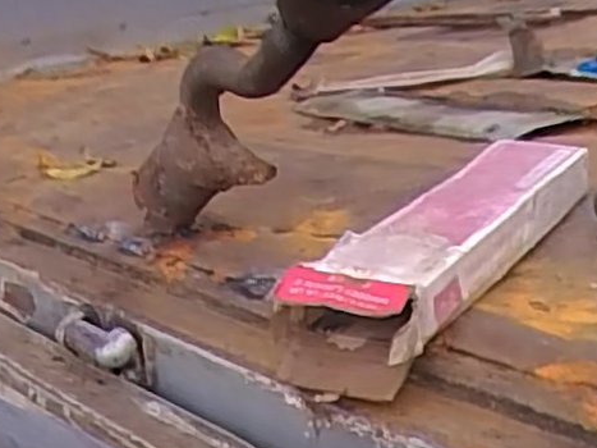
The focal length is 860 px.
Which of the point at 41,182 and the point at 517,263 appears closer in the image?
the point at 517,263

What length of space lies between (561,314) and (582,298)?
0.98 inches

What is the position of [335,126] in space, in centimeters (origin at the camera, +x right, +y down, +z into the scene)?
(4.8, -12.7, 112.4)

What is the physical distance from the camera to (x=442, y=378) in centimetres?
46.5

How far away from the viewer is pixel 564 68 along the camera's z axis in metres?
1.290

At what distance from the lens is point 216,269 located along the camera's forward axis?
0.635 m

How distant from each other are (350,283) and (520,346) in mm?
98

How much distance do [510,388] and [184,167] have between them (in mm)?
300

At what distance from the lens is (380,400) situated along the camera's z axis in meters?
0.448

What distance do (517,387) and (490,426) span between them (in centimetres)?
2.4

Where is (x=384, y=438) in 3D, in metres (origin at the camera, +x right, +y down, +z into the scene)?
(0.045, 0.112, 0.446)

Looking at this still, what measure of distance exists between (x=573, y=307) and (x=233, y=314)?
0.225m

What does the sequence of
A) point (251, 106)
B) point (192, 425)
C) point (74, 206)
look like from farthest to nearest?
point (251, 106) > point (74, 206) > point (192, 425)

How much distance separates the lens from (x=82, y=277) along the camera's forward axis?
28.28 inches

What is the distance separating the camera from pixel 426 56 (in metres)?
1.750

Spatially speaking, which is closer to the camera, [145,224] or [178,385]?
[178,385]

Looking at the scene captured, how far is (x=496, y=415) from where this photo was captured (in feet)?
1.431

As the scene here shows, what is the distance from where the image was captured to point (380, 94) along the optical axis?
4.210 ft

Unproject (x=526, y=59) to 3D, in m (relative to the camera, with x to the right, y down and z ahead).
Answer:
(0.353, -0.255, 1.339)

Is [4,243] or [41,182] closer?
[4,243]

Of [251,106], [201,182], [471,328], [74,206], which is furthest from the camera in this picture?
[251,106]

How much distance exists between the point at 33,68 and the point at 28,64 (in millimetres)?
36

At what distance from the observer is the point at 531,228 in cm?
59.6
